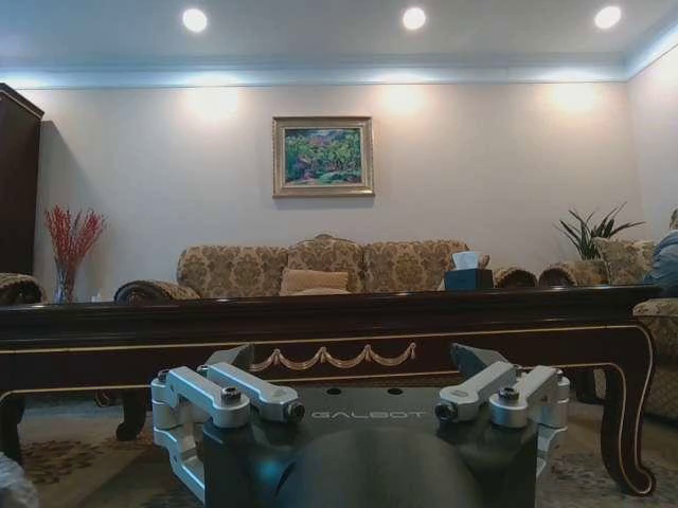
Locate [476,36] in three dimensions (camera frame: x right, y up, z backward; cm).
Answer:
(112.9, 174.4, -326.3)

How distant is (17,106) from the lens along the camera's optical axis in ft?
9.826

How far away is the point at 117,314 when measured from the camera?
0.959 metres

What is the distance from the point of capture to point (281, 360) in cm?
99.3

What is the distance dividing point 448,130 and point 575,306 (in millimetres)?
2686

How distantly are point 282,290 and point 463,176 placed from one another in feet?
5.752

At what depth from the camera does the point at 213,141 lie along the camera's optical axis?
3.328 meters

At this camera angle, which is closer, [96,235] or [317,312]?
[317,312]

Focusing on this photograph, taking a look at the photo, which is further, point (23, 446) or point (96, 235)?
point (96, 235)

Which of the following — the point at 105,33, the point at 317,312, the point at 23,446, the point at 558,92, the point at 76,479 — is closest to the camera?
the point at 317,312

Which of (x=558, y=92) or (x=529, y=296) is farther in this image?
(x=558, y=92)

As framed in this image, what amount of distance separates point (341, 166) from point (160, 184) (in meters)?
1.434

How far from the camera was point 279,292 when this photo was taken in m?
2.794

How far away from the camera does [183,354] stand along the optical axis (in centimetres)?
97.8

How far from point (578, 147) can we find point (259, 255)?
9.129 feet

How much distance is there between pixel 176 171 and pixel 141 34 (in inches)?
40.66

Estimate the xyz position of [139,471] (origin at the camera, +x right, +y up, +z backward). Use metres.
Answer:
(-0.605, -0.672, -1.282)

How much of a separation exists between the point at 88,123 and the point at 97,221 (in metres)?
0.829

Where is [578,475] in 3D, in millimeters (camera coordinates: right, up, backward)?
(674, -604, -1127)

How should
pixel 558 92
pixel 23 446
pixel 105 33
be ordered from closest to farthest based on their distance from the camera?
pixel 23 446 → pixel 105 33 → pixel 558 92

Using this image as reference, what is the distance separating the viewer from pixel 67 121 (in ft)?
10.785

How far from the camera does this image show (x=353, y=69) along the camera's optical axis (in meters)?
3.459

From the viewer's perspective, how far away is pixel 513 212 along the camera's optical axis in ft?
10.963
